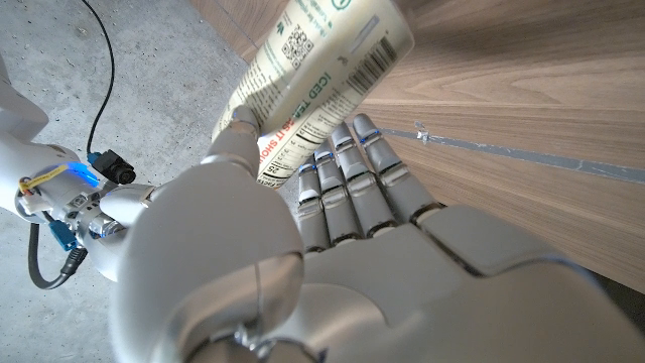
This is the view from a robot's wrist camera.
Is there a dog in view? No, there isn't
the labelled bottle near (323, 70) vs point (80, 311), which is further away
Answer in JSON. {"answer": "point (80, 311)"}
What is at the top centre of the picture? It is a bottle with a printed label.
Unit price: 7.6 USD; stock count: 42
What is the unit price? 7.6 USD
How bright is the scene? Bright and well lit
